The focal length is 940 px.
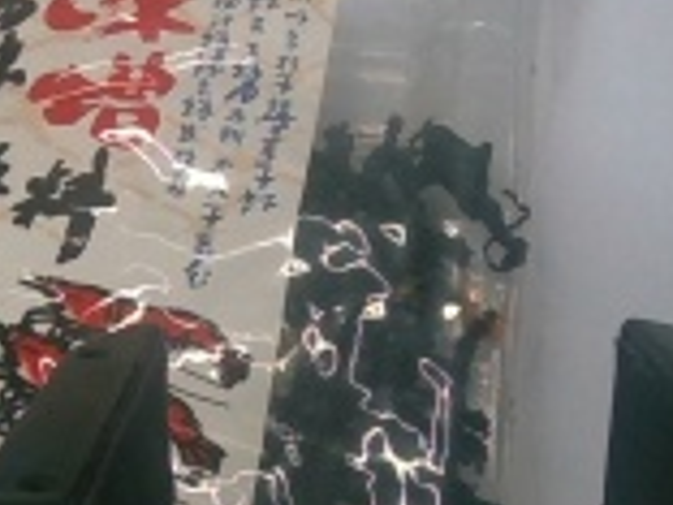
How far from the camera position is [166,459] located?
0.09 metres

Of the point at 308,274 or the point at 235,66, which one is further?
the point at 235,66

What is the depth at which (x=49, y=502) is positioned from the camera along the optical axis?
0.224 ft

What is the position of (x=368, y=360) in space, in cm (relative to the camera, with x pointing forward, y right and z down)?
(13.8, 0.5, 1.6)

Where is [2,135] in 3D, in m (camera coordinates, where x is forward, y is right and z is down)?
(0.166, -0.059, -0.021)

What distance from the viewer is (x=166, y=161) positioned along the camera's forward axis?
15.9 centimetres

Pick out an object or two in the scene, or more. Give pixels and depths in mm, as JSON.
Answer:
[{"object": "seaweed bag", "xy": [217, 179], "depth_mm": 157}]

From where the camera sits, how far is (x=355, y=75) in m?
0.17

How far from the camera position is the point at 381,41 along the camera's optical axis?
0.18 metres

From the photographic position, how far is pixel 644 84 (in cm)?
19.1

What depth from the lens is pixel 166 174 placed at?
0.518 ft

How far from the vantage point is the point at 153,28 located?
0.586 ft

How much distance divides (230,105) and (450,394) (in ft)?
0.22

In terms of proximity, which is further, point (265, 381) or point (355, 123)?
point (355, 123)

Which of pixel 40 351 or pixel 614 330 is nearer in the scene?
pixel 40 351

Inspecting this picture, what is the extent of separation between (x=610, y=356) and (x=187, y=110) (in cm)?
8.5

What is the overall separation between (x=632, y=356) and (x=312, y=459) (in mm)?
52

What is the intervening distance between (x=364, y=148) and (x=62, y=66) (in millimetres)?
59
